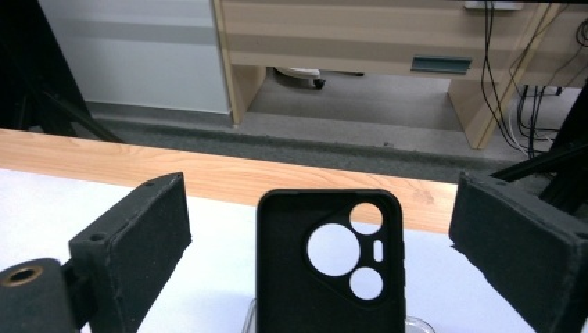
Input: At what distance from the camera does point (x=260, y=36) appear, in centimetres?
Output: 125.9 centimetres, roughly.
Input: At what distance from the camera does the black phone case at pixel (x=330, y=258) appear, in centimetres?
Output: 27.1 centimetres, roughly.
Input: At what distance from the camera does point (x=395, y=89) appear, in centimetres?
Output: 186.5 centimetres, roughly.
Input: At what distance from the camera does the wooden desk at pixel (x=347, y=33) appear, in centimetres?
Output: 118.0 centimetres, roughly.
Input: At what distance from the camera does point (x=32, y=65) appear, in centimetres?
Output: 117.0 centimetres, roughly.
